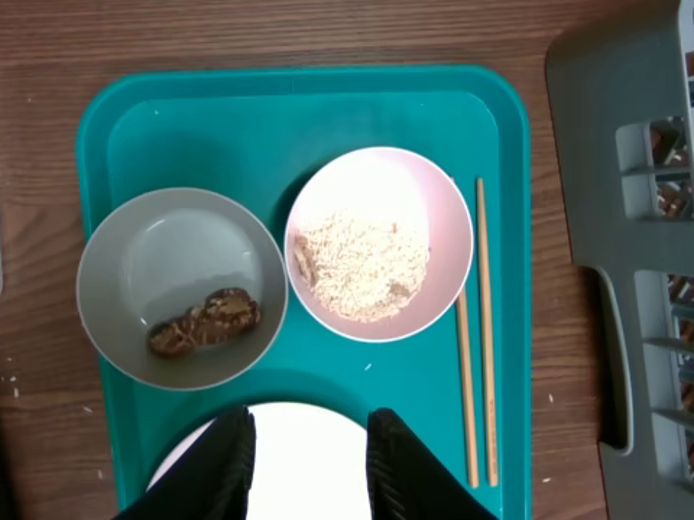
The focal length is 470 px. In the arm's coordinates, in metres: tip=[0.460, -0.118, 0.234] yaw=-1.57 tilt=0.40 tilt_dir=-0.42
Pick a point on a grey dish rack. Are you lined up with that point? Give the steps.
Grey dish rack: pixel (660, 74)
Going straight down, the gripper lands at: (252, 282)
Error right in the picture ≈ 0.225 m
Error up in the picture ≈ 0.127 m
Picture right, in the arm's axes = (cos(yaw), sin(yaw)) = (cos(-1.57), sin(-1.57)) = (0.001, -1.000)
Picture up, in the arm's axes = (-sin(yaw), cos(yaw)) = (1.000, 0.001)
Move = error right × picture right + error up × picture up = 0.225 × (0.001, -1.000) + 0.127 × (1.000, 0.001) = (0.127, -0.225) m
Target = tip + move = (0.460, -0.118) + (0.127, -0.225) = (0.587, -0.343) m
Length of the move = √(0.127² + (-0.225)²) = 0.258 m
Lined up (within 0.02 m)? 0.258 ≥ 0.02, so no
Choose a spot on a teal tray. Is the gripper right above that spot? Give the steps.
Teal tray: pixel (232, 132)
Going straight down, the gripper lands at: (252, 282)
Error right in the picture ≈ -0.013 m
Error up in the picture ≈ 0.100 m
Picture right, in the arm's axes = (cos(yaw), sin(yaw)) = (cos(-1.57), sin(-1.57)) = (0.001, -1.000)
Picture up, in the arm's axes = (-sin(yaw), cos(yaw)) = (1.000, 0.001)
Move = error right × picture right + error up × picture up = -0.013 × (0.001, -1.000) + 0.100 × (1.000, 0.001) = (0.100, 0.013) m
Target = tip + move = (0.460, -0.118) + (0.100, 0.013) = (0.560, -0.105) m
Length of the move = √(0.100² + 0.013²) = 0.101 m
Lined up (within 0.02 m)? 0.101 ≥ 0.02, so no
